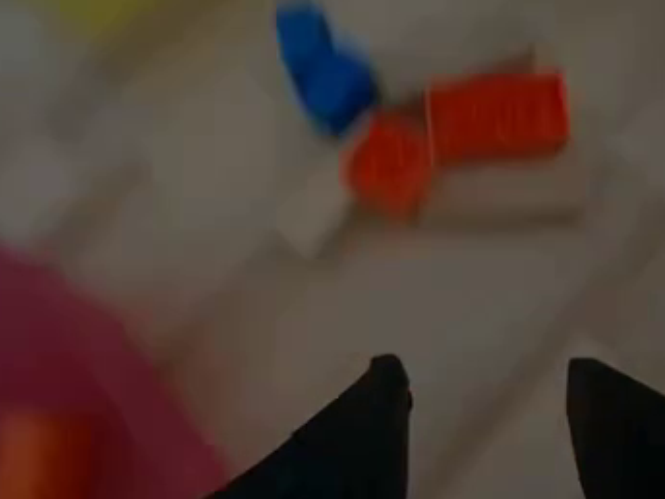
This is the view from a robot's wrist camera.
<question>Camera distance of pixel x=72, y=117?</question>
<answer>13.6 in</answer>
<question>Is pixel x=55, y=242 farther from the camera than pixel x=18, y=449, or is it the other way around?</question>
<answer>pixel x=55, y=242</answer>
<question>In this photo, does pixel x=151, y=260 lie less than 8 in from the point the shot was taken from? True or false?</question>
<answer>false</answer>
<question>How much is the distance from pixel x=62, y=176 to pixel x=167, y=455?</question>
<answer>5.9 in</answer>
